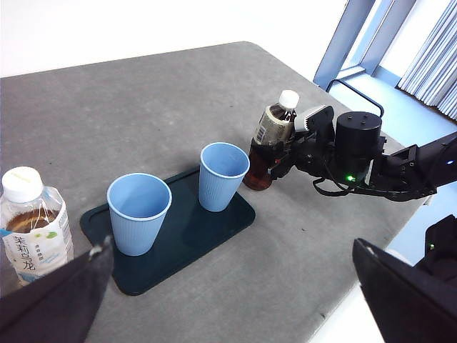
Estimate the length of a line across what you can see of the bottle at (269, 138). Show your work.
Actual size: about 6.5 cm
Edge pixels: (254, 133), (289, 146)
Size in the image = sqrt((289 - 254)^2 + (146 - 133)^2) = 37 px
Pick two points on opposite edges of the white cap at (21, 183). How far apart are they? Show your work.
Actual size: about 3.3 cm
Edge pixels: (19, 166), (25, 202)
Size in the image = sqrt((25 - 19)^2 + (202 - 166)^2) = 36 px
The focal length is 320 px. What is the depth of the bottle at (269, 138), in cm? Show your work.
Depth = focal length * actual size / size in the image = 320 * 6.5 / 37 = 56.2 cm
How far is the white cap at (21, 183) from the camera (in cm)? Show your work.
Depth = focal length * actual size / size in the image = 320 * 3.3 / 36 = 29.3 cm
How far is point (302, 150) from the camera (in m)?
0.530
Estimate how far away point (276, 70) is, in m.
1.097
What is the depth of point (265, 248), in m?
0.573
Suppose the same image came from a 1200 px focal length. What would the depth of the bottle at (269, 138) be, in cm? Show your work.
Depth = focal length * actual size / size in the image = 1200 * 6.5 / 37 = 210.8 cm
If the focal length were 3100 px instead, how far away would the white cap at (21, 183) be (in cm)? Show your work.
Depth = focal length * actual size / size in the image = 3100 * 3.3 / 36 = 284.2 cm
